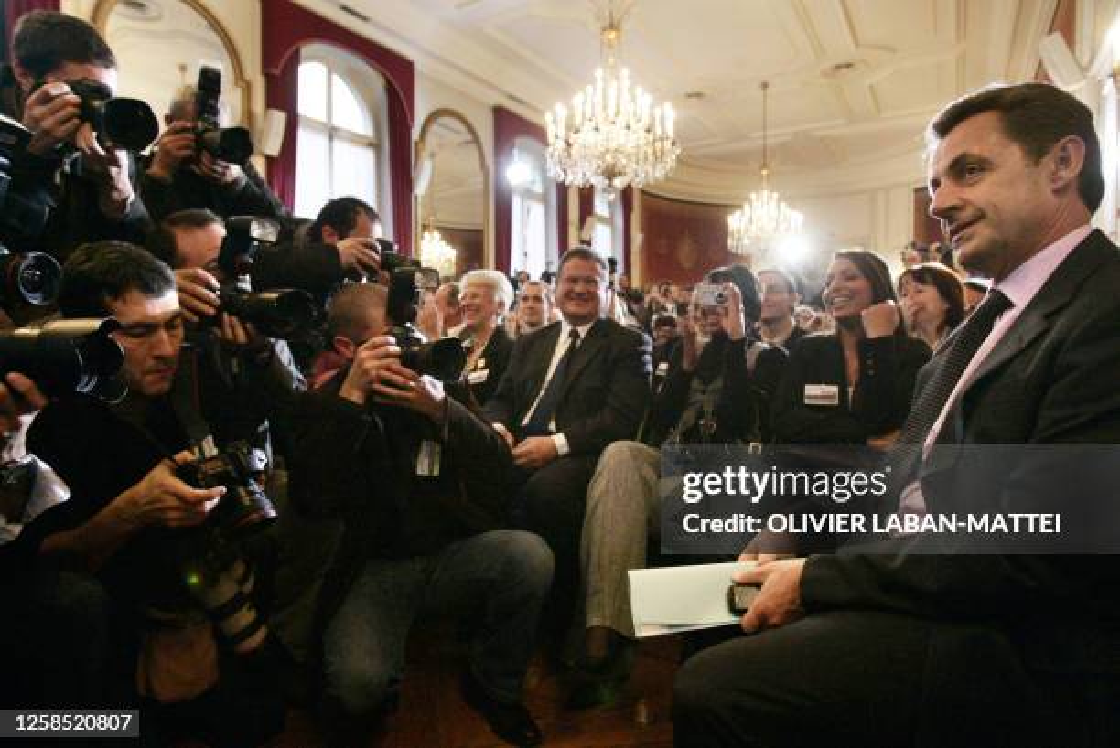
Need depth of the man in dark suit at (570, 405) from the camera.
Roughly 249 cm

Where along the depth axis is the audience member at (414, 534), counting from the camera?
Roughly 193 cm

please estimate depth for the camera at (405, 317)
Roughly 185 cm

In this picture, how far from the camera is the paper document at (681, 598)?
Roughly 140 cm

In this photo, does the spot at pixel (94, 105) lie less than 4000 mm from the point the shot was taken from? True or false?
True

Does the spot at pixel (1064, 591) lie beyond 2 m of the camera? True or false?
False

